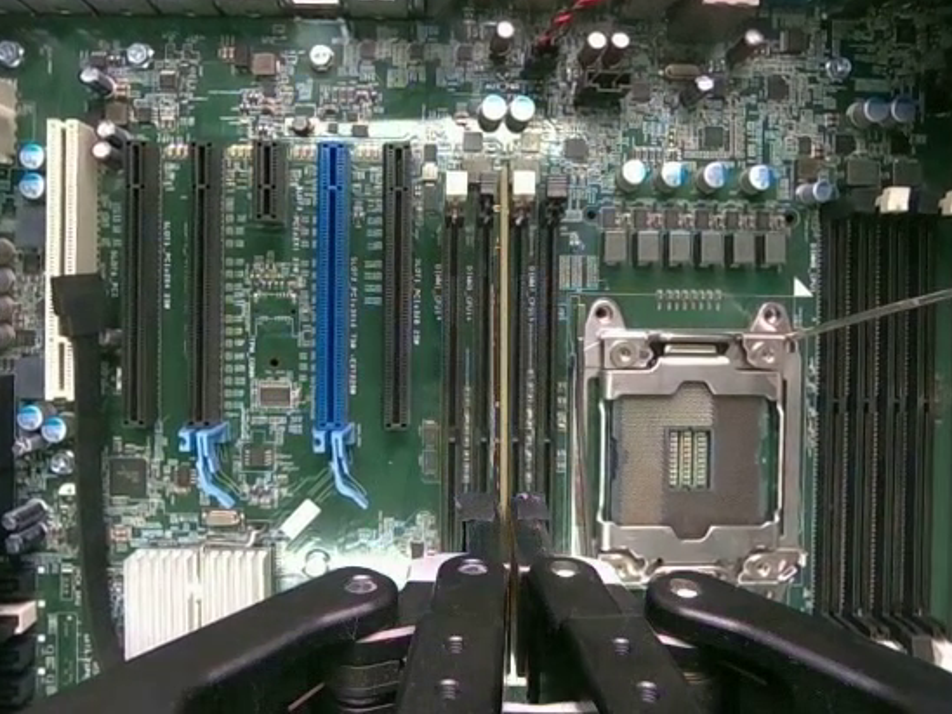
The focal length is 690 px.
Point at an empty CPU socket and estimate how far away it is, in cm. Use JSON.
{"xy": [687, 443], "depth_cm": 22.3}
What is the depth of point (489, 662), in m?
0.08
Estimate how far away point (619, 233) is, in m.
0.22
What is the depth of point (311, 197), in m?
0.22
